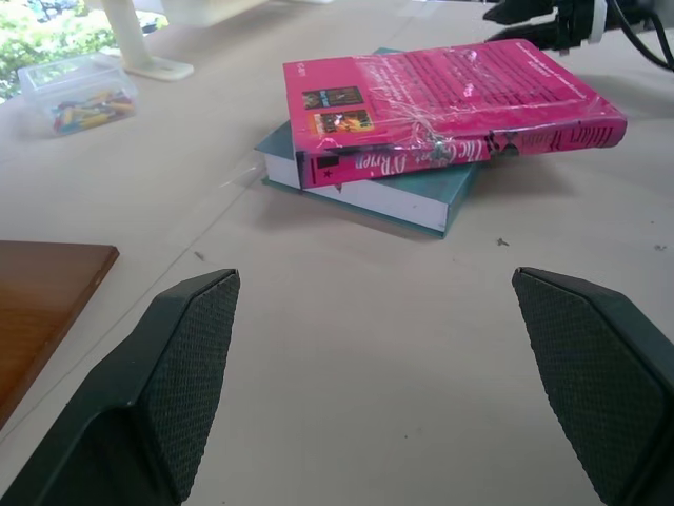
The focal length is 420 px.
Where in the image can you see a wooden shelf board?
(42, 286)

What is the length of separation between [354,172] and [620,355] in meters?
0.23

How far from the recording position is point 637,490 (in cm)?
6.2

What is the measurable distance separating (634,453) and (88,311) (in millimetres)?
278

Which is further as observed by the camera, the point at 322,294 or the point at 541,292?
the point at 322,294

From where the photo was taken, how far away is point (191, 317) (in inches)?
2.87

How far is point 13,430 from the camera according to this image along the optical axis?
20.2 cm

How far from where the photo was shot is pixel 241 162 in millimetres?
366

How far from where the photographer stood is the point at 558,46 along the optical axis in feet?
1.32

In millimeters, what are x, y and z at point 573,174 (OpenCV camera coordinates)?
(189, -65, 334)

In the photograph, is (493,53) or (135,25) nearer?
(493,53)

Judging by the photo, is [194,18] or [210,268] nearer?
[210,268]

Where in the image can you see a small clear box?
(79, 95)

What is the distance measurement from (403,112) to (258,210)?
0.13m

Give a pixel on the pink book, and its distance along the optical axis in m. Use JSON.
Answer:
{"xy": [442, 99], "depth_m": 0.308}

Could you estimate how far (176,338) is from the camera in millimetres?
66

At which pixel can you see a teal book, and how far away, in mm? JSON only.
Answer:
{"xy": [369, 189], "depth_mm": 294}

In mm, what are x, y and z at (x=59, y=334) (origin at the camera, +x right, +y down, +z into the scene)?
(-163, 47, 237)

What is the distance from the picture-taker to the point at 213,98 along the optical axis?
1.526 feet

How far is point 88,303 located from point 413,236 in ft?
0.71

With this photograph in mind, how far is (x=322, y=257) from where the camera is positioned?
0.909 ft
